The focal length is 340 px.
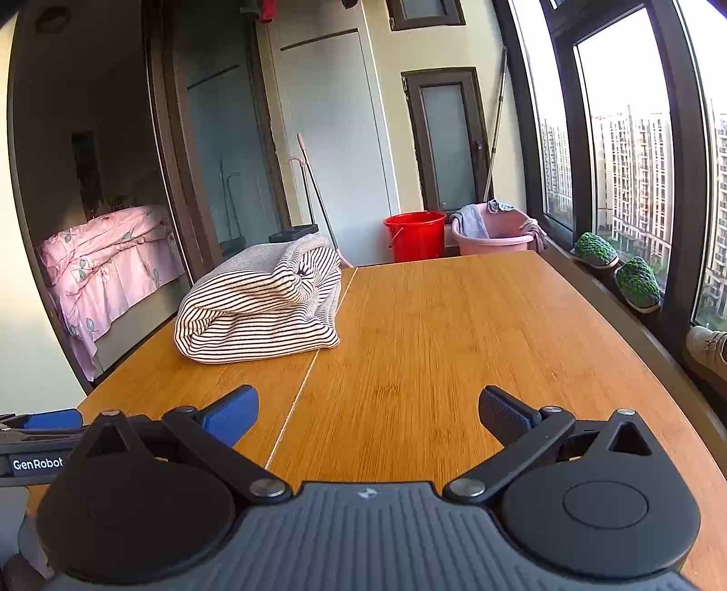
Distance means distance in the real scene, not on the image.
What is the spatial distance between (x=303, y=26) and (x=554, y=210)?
6.063 feet

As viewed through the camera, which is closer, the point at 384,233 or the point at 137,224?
the point at 137,224

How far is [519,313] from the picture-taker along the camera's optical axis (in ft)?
0.997

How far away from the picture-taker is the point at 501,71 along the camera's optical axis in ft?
4.872

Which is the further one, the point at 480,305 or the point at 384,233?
the point at 384,233

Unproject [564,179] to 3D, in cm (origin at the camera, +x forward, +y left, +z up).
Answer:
(138.3, -96.8, 63.8)

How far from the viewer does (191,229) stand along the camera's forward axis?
4.017ft

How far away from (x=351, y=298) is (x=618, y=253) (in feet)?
3.596

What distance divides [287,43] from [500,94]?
1.319 metres

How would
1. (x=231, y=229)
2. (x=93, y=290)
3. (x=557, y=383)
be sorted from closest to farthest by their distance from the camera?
1. (x=557, y=383)
2. (x=93, y=290)
3. (x=231, y=229)

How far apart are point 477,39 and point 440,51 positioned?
244mm

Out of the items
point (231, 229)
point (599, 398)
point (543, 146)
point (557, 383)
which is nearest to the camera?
point (599, 398)

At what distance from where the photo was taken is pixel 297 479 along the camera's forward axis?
17.4cm

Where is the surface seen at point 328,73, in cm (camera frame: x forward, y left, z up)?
(163.6, 23.5, 138.5)

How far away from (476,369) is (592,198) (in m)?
1.276

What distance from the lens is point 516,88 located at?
1505mm

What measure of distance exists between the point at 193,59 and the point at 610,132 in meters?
2.293

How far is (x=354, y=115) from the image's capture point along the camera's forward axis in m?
1.742

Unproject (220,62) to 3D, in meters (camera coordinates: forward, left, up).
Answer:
(1.556, 0.934, 1.542)

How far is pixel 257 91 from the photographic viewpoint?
5.498 ft

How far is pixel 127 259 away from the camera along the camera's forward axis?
1.365 metres

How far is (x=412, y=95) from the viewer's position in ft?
5.473

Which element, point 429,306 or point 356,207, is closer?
point 429,306
